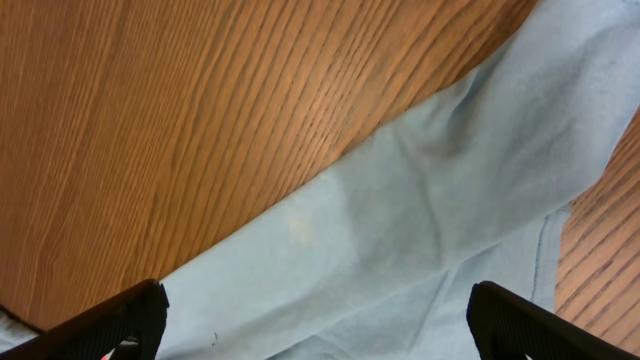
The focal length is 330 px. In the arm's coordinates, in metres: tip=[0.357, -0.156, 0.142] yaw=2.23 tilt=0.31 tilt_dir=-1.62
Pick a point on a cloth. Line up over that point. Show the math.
Cloth: pixel (336, 281)
Spot straight below the gripper: (367, 182)
Gap right in the image ≈ -0.021 m
Gap up in the image ≈ -0.084 m
Image right, in the arm's axes = (cos(yaw), sin(yaw)) = (cos(2.23), sin(2.23)) = (-0.612, 0.790)
Image up, in the arm's axes = (-sin(yaw), cos(yaw)) = (-0.790, -0.612)
Move = gap right * image right + gap up * image up = -0.021 * (-0.612, 0.790) + (-0.084) * (-0.790, -0.612) = (0.079, 0.035) m
New position = tip + move = (0.357, -0.156) + (0.079, 0.035) = (0.436, -0.121) m
Distance to move = sqrt(0.079^2 + 0.035^2) = 0.086 m
Lined up already (within 0.02 m)? 0.086 >= 0.02, so no
